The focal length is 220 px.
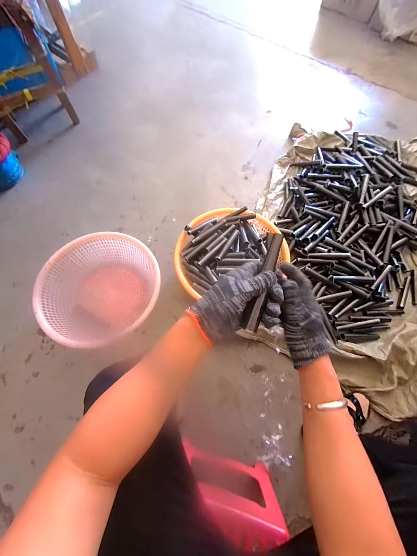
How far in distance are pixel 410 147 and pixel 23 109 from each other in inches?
74.84

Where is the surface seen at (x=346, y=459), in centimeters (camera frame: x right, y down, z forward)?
(17.2, 22.6, 27.5)

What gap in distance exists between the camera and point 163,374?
27.0cm

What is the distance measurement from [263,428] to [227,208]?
0.79 m

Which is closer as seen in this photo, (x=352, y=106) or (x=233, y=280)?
(x=233, y=280)

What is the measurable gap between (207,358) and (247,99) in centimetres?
150.8

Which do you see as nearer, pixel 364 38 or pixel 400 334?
pixel 400 334

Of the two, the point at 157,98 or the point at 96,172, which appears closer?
the point at 96,172

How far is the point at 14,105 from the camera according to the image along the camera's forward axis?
1.02m

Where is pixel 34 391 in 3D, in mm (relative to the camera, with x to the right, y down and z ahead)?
(-572, 373, 725)

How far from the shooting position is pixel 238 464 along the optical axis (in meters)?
0.65

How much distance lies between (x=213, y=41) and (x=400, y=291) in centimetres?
187.2

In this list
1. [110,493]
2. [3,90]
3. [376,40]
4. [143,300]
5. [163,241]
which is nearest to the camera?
[110,493]

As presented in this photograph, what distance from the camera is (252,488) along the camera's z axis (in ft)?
1.72

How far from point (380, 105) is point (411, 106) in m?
0.15

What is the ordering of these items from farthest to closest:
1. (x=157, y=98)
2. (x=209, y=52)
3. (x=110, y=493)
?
(x=209, y=52)
(x=157, y=98)
(x=110, y=493)

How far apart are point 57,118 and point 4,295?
0.96 meters

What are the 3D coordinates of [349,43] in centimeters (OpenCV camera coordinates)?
(107.3, -177.5, 167.1)

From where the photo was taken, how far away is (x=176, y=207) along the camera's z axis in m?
1.01

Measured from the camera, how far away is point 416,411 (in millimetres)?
670

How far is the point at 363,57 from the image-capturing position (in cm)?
162.1

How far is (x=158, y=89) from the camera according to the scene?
1.30 meters

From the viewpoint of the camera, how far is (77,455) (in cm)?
22.7
